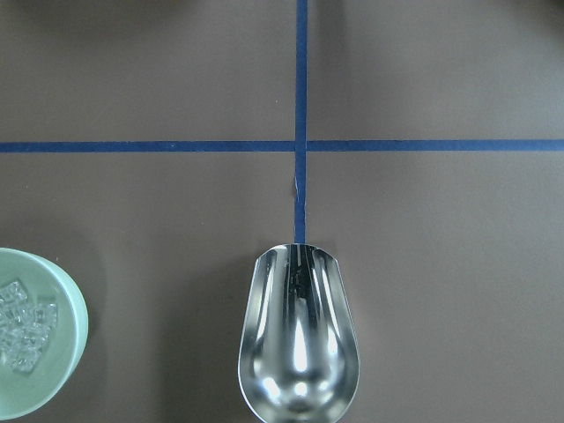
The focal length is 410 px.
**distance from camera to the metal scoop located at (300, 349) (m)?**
0.341

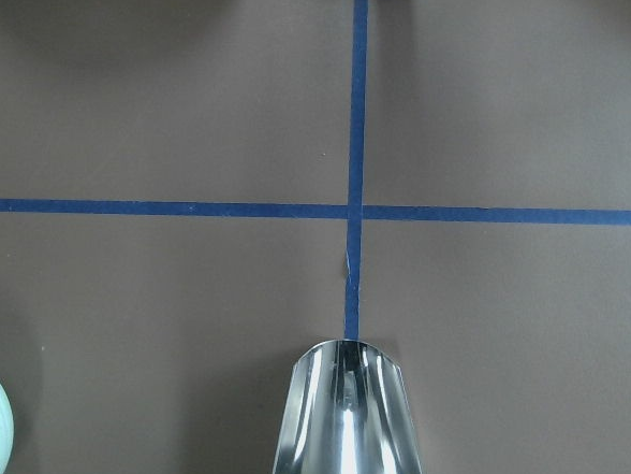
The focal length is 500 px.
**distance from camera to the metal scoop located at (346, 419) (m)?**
0.328

